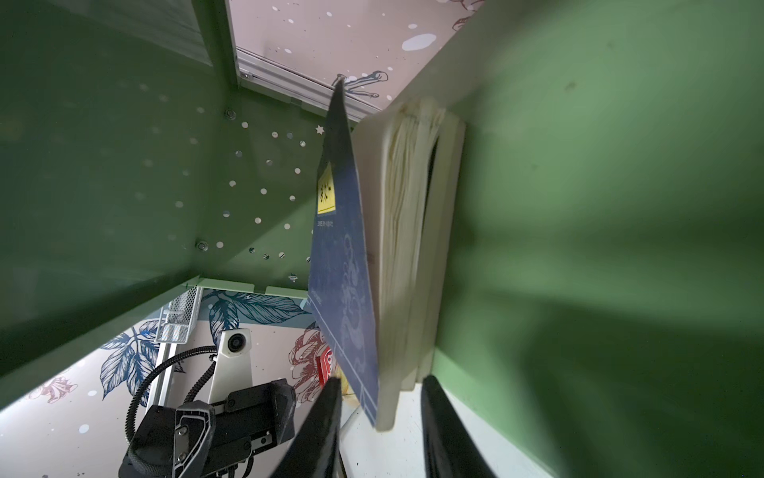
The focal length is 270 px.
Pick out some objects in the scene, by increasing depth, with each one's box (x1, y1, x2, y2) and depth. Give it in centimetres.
1. green metal shelf: [396, 0, 764, 478]; 7.6 cm
2. white mesh basket: [156, 287, 203, 344]; 55.7 cm

